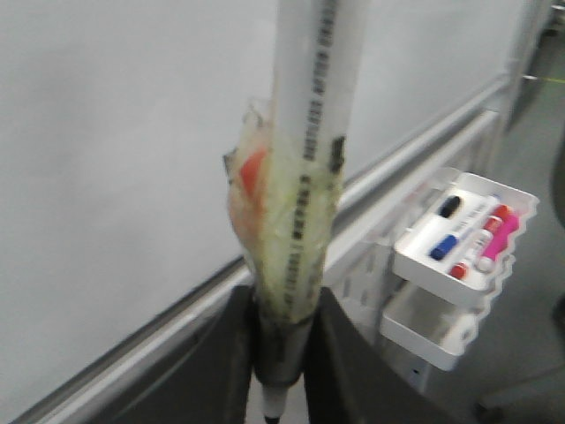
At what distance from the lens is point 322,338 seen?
8.8cm

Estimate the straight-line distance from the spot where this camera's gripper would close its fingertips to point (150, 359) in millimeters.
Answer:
86

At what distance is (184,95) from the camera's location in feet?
0.48

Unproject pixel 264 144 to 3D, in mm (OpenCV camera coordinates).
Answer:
(-4, -10, 86)

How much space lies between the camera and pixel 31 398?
14.0 centimetres

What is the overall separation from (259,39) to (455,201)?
402 mm

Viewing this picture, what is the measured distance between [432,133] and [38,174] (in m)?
0.32

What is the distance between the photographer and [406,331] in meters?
0.45

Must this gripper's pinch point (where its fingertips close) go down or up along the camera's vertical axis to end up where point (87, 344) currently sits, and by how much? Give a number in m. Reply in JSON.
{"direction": "down", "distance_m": 0.019}

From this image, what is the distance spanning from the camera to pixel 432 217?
482 mm

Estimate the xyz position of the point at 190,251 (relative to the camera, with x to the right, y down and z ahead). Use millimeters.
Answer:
(-38, 23, 177)

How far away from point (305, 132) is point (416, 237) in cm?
39.8

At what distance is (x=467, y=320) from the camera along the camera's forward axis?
1.538 feet

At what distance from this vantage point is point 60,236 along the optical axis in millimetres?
129

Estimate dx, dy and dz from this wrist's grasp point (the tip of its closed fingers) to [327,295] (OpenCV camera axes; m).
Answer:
(0.011, -0.008, -0.010)

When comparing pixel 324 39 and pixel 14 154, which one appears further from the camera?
pixel 14 154

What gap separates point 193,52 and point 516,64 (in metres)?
0.47

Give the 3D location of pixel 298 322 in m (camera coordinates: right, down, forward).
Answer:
(0.004, 0.030, 0.101)

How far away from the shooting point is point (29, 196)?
4.62 inches

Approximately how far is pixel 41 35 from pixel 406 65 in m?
0.23

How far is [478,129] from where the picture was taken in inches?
19.71

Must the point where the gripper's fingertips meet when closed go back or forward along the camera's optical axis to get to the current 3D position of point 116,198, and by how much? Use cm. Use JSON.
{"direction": "forward", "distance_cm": 2.3}

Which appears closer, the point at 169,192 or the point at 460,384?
the point at 169,192

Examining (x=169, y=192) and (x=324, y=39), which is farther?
(x=169, y=192)

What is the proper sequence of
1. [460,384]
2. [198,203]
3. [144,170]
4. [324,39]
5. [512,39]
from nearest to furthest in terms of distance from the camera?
[324,39]
[144,170]
[198,203]
[512,39]
[460,384]

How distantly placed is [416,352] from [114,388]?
1.169 feet

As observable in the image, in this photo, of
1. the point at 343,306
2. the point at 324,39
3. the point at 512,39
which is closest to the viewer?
the point at 324,39
